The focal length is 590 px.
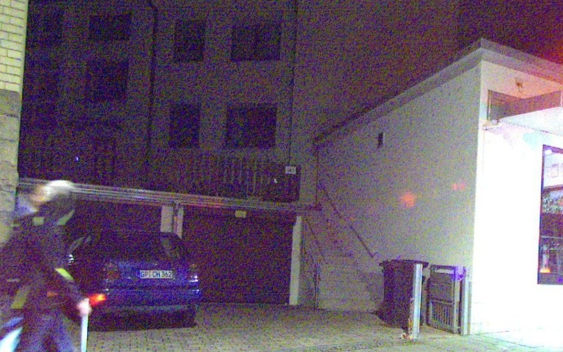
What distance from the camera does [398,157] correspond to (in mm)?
11575

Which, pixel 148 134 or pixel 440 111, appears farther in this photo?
pixel 148 134

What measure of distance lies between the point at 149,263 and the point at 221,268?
16.7 feet

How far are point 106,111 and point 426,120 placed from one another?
40.3 feet

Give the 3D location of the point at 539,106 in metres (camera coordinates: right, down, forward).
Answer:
(3.66, -0.93, 8.48)

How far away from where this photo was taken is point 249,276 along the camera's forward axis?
1332cm

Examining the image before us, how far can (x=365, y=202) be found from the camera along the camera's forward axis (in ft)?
42.6

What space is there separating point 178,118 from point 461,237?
15.5 meters

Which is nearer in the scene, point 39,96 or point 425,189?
point 425,189

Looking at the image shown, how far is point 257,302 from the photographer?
12.4 m

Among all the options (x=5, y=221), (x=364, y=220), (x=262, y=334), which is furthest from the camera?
(x=364, y=220)

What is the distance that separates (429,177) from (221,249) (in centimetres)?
509

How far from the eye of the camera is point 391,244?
11.5 m

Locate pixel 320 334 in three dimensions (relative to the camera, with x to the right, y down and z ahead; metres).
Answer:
(0.54, 2.10, 7.94)

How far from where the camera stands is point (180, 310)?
868cm

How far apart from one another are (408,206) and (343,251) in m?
3.45

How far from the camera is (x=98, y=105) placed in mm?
19673

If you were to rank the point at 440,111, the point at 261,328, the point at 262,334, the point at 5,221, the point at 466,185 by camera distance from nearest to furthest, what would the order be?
the point at 5,221
the point at 262,334
the point at 261,328
the point at 466,185
the point at 440,111

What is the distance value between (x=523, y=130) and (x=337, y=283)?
16.3 ft

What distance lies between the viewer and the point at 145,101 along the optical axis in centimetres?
1966

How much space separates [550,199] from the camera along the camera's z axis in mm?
12146

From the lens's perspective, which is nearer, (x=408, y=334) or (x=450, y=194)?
(x=408, y=334)

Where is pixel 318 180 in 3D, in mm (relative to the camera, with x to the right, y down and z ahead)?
(1042, 136, 16425)
